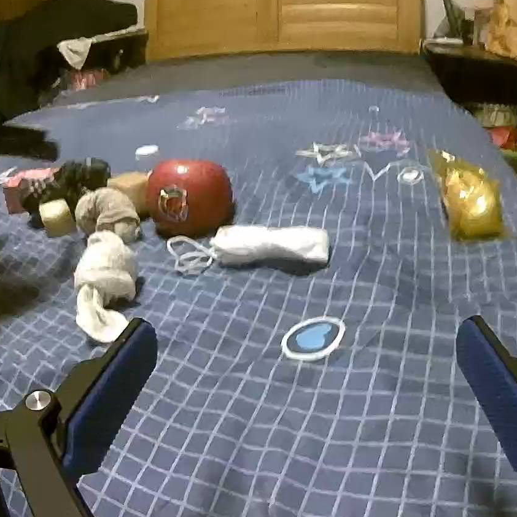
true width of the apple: 3 inches
